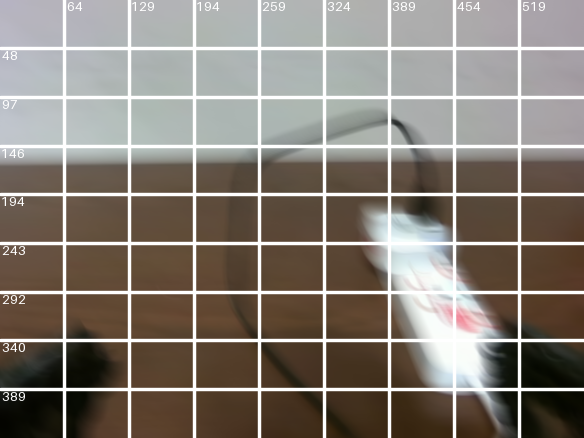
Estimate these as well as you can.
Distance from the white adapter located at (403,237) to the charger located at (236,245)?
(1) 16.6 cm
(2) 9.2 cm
1
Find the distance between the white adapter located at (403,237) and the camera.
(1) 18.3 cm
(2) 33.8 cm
2
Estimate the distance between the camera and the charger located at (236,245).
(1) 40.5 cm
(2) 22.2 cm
1
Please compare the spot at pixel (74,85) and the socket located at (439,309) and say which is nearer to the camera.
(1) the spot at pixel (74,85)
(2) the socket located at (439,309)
2
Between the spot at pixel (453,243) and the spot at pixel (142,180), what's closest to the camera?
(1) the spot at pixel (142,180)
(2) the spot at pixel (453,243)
2
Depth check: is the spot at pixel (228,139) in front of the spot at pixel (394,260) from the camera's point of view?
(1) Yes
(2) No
2
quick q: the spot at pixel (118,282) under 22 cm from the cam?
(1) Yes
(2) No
2
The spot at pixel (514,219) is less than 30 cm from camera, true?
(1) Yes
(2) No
2
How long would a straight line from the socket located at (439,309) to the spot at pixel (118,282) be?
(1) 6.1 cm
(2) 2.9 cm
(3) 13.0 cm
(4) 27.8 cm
4
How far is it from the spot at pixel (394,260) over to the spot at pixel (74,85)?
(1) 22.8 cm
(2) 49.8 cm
2
